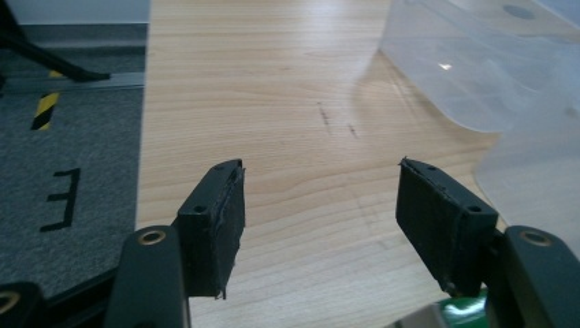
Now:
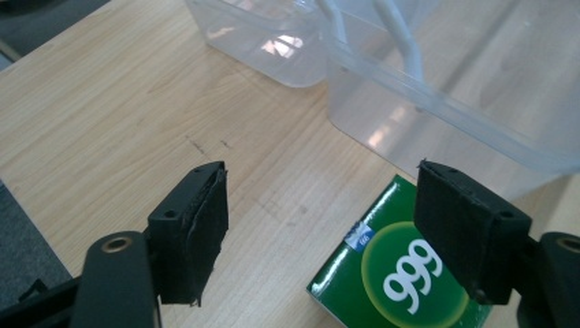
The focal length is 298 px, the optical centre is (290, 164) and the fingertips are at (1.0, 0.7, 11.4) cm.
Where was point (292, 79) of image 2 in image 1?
[457, 117]
